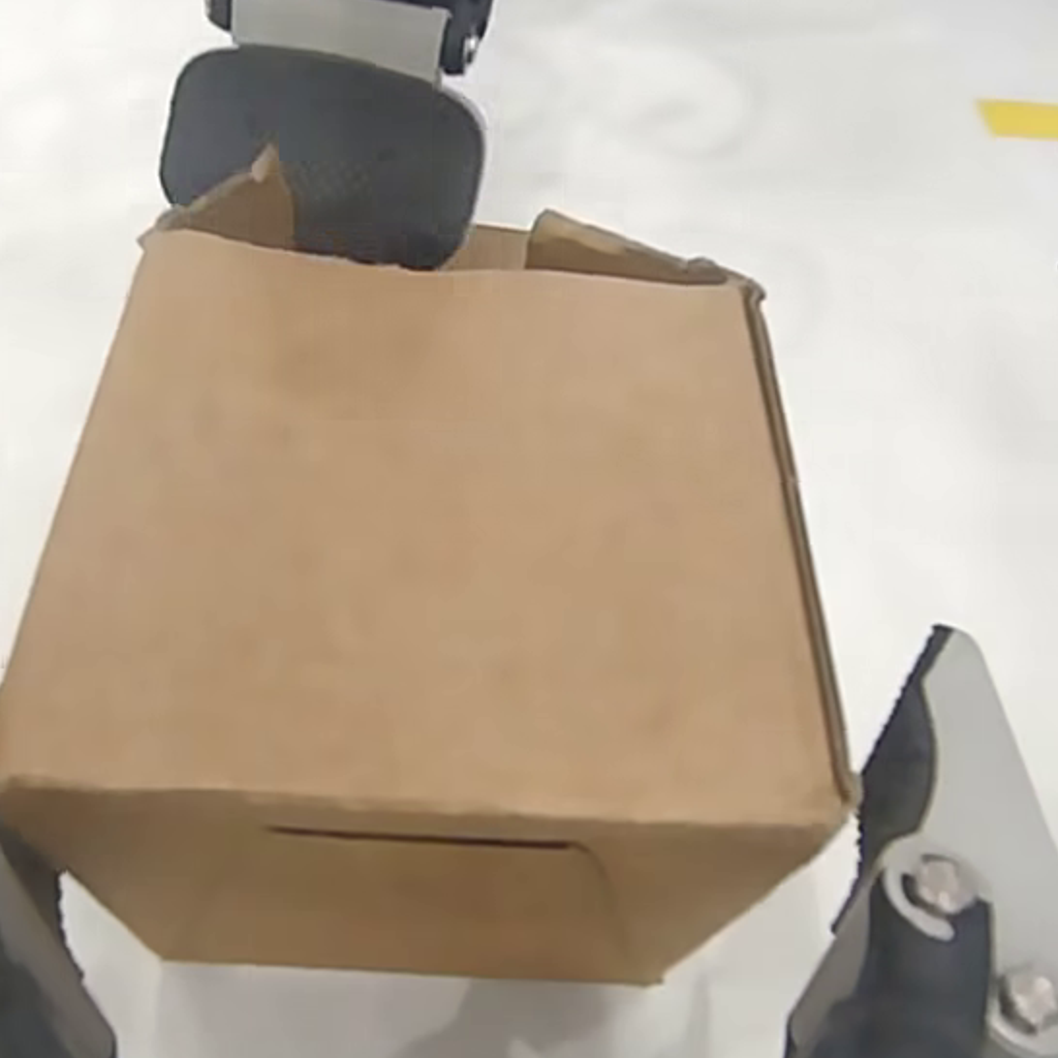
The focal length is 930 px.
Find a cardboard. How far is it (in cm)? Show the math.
Location: (427, 642)
Edge pixels: (52, 527), (830, 676)
Span in the image = sqrt((830 - 52)**2 + (676 - 527)**2) = 792 px
True span ~ 8.4 cm
Distance from the camera = focal length * true span / span in the image = 930 * 8.4 / 792 = 9.9 cm
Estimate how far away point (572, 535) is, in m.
0.104
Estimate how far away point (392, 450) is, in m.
0.111
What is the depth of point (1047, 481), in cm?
21.9
